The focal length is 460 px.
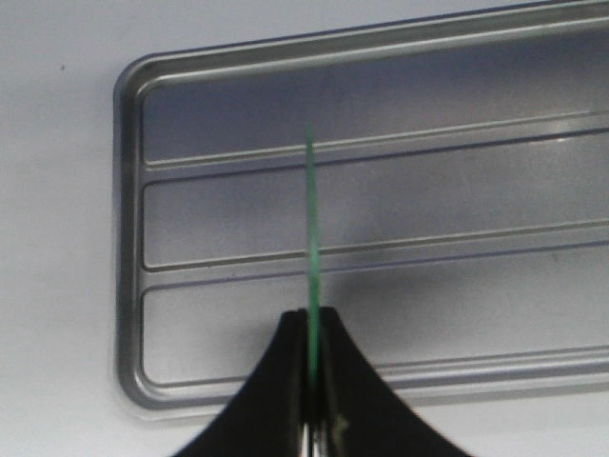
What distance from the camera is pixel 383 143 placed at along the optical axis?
19.2cm

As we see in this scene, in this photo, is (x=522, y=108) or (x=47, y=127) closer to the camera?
(x=522, y=108)

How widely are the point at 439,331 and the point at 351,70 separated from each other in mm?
113

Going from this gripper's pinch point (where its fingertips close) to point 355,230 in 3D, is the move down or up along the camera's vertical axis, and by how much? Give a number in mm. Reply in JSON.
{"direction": "up", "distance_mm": 27}

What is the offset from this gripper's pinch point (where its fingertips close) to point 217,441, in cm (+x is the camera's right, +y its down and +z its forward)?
(-1.3, -0.1, -5.2)

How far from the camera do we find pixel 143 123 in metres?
0.204

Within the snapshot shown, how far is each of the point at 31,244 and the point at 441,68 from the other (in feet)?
0.615

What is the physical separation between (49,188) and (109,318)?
0.210 ft

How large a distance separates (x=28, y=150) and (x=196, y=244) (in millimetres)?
91

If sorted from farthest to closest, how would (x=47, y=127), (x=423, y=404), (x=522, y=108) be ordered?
(x=47, y=127) > (x=522, y=108) > (x=423, y=404)

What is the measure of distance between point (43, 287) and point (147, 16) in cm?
13.0

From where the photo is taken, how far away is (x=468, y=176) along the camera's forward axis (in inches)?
7.31

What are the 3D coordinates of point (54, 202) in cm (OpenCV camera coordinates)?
(-10.9, -0.7, 20.2)

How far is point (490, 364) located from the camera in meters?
0.168

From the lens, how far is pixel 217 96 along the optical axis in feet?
0.670

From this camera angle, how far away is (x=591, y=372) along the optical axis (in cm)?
16.3

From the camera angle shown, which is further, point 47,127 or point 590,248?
point 47,127

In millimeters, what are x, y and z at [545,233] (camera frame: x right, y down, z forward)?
(90, 6, 178)

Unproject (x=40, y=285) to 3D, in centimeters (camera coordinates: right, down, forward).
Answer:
(-11.0, 2.7, 19.3)

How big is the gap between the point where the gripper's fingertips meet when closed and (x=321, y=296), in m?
0.062

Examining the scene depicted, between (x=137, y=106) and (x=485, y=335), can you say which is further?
(x=137, y=106)

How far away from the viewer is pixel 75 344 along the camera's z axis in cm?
18.6

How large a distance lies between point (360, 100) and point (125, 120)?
0.101 m

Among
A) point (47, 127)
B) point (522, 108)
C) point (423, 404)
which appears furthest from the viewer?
point (47, 127)

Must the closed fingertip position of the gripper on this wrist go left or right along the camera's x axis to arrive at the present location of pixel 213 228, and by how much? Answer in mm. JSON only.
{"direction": "left", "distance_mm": 39}

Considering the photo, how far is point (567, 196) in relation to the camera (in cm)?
18.1

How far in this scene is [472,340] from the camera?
0.171 metres
